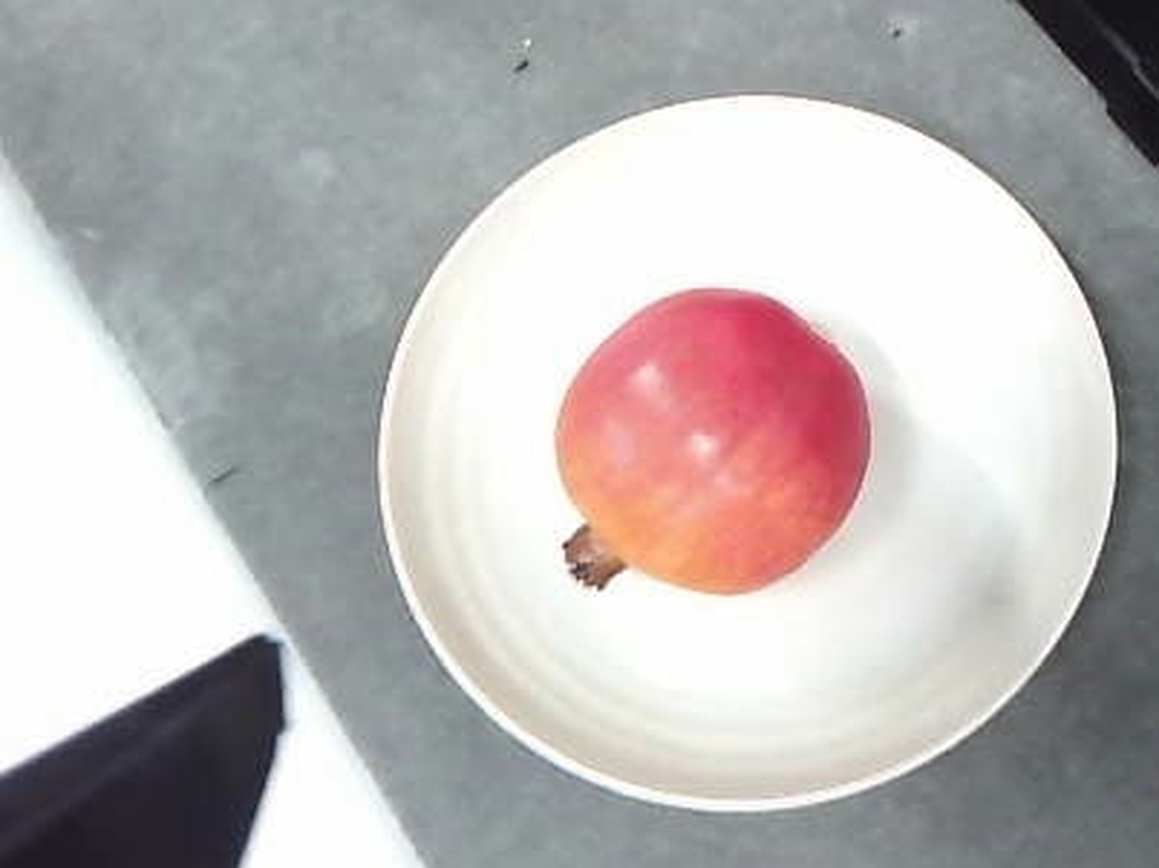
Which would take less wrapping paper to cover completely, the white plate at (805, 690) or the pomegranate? The pomegranate.
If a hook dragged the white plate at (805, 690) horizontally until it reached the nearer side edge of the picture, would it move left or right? Right.
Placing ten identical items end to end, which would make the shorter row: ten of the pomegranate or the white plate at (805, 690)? The pomegranate.
